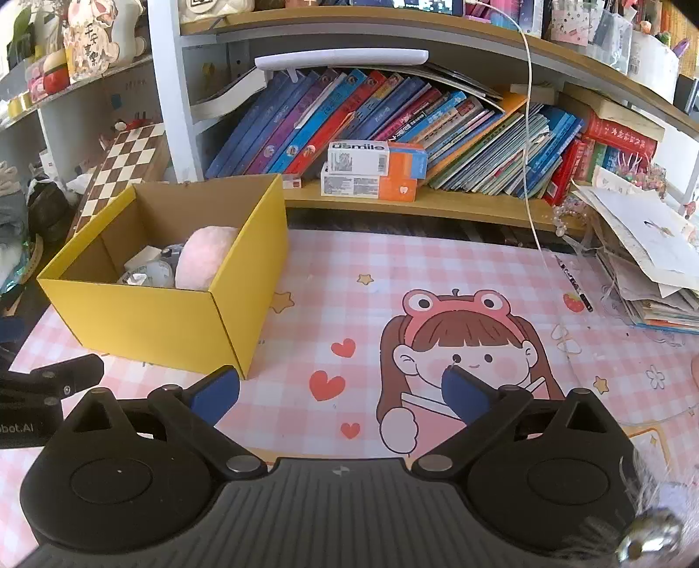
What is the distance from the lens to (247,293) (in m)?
0.294

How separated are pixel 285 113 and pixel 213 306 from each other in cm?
36.7

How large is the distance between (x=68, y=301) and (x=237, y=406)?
210 mm

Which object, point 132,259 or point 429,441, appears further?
point 132,259

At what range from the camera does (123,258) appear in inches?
15.26

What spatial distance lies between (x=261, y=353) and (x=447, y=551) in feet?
1.006

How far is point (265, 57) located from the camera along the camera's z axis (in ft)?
1.026

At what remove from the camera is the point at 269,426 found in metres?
0.266

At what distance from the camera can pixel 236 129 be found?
1.555 ft

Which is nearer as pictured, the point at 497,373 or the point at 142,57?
the point at 497,373

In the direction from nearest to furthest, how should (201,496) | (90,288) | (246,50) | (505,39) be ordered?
(201,496) → (90,288) → (505,39) → (246,50)

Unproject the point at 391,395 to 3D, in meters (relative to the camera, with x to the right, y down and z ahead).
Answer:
(0.049, 0.096, 0.290)

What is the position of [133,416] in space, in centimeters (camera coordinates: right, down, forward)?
(-5.3, 3.2, 6.8)

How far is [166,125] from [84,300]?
0.285 m

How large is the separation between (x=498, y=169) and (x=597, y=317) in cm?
28.6

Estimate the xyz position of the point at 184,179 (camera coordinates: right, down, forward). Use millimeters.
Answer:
(-238, -173, 443)

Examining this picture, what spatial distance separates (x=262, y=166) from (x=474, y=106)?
36.2 centimetres

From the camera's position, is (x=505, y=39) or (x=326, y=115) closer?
(x=505, y=39)

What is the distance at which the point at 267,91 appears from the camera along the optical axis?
0.432 meters

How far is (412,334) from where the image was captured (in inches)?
13.49

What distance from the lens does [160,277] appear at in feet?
1.159

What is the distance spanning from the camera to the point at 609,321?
34.5cm

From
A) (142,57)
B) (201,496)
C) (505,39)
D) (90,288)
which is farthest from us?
(142,57)
